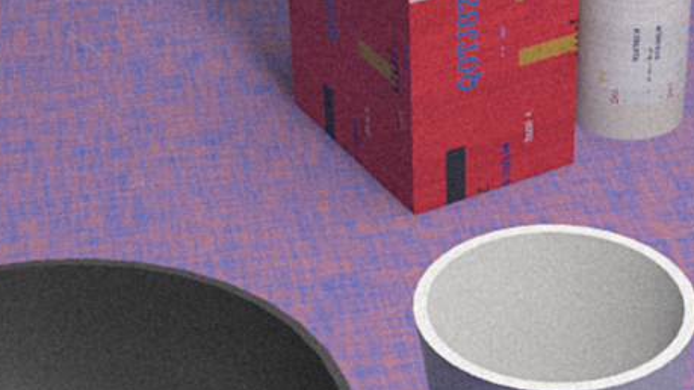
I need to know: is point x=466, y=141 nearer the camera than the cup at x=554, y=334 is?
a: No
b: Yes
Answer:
a
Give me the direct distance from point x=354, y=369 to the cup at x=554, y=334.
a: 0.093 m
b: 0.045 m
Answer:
a
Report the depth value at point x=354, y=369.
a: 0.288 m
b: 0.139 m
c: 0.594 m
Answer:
c
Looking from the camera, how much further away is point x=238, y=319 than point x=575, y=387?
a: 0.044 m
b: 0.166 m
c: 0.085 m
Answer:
c
